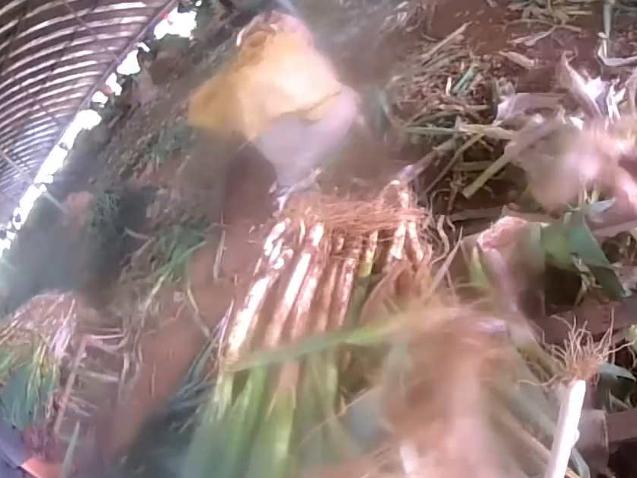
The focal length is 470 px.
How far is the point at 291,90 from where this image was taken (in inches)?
65.04

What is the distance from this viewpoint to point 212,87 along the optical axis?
5.410ft

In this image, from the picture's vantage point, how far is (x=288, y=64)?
5.291ft

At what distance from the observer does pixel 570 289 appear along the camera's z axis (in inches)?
34.83

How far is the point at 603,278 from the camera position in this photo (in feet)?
2.146

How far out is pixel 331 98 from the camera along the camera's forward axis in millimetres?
1792

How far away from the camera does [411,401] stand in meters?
0.549

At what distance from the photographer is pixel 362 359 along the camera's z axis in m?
0.638
